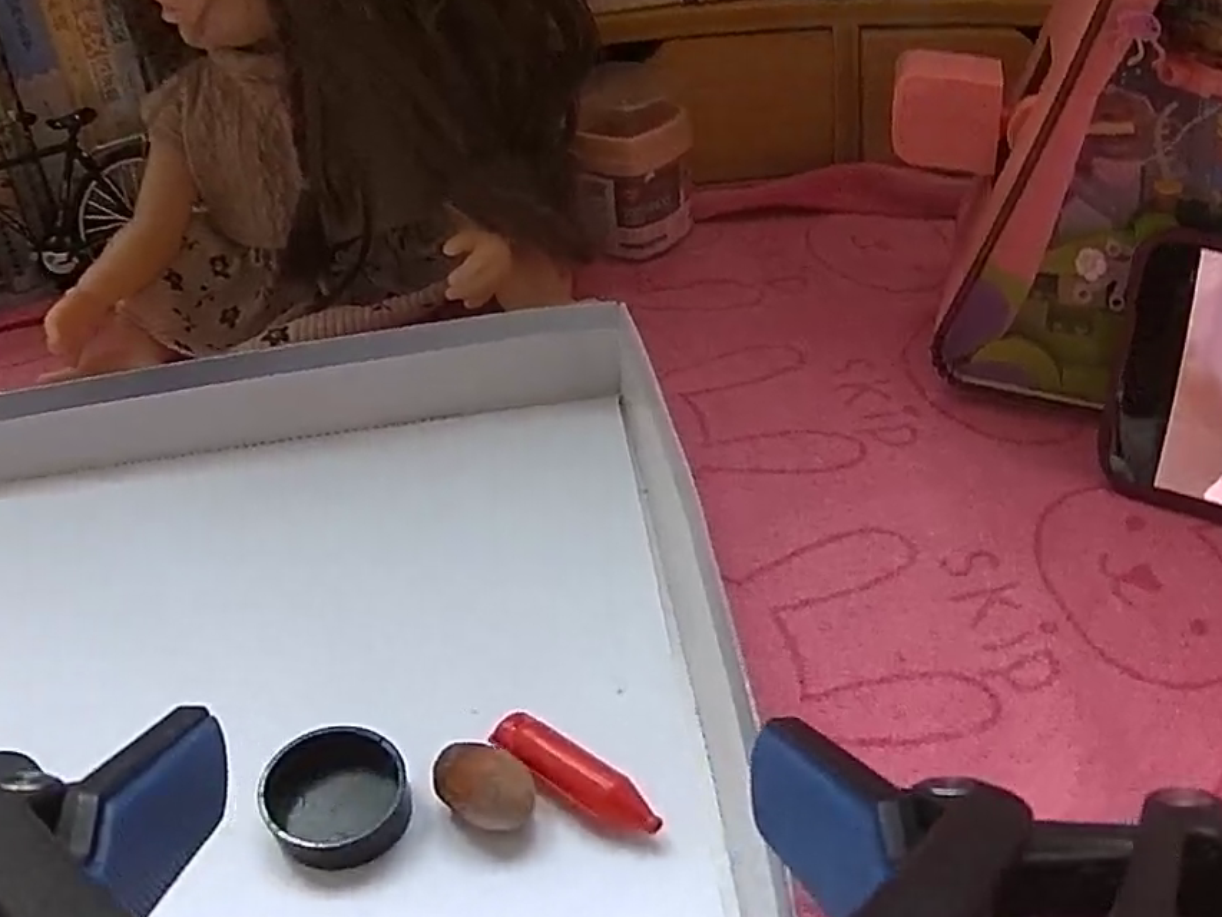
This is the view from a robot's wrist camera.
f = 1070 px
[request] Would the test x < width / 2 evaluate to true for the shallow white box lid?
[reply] Yes
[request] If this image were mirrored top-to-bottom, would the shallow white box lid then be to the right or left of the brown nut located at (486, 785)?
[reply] Left
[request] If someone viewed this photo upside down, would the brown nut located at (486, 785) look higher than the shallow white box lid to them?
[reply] Yes
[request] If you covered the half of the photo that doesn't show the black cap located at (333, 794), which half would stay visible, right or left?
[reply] Left
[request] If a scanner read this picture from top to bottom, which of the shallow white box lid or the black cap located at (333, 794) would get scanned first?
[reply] The shallow white box lid
